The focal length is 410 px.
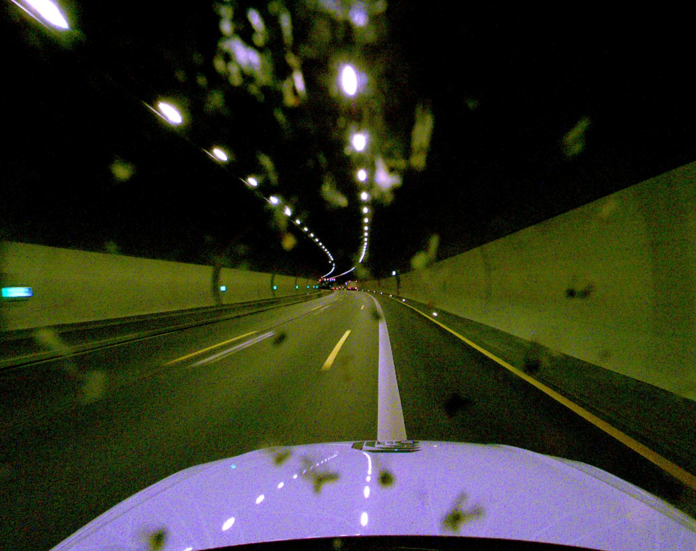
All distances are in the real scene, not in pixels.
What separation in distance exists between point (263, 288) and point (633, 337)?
44723 millimetres

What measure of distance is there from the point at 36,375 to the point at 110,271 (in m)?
13.6

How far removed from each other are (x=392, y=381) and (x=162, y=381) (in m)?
3.82

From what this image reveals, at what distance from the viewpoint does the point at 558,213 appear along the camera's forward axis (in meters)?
8.70

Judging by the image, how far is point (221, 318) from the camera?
19.5 metres

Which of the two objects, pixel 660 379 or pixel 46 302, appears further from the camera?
pixel 46 302

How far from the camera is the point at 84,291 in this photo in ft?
61.6

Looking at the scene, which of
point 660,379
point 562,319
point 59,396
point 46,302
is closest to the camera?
point 660,379

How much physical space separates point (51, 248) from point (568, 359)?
18.1m

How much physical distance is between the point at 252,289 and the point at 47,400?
38094 millimetres

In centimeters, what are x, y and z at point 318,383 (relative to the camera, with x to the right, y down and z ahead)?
(-44, 170, 666)

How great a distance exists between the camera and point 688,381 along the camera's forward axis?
16.5ft

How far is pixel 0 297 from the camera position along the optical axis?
14766 mm

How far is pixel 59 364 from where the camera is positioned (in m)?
9.20

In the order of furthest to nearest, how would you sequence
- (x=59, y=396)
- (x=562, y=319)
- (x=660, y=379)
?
(x=562, y=319), (x=59, y=396), (x=660, y=379)

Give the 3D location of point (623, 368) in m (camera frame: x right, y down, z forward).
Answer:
(4.53, 1.51, 6.42)

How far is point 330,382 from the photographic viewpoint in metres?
6.57

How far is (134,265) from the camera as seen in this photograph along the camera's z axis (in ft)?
73.7

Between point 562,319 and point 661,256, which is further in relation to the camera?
point 562,319

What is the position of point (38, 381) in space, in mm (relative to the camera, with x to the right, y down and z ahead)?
(-5242, 1795, 7533)

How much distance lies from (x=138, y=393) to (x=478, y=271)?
13922mm

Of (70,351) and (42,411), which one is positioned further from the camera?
(70,351)

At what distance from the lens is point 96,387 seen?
22.6 ft
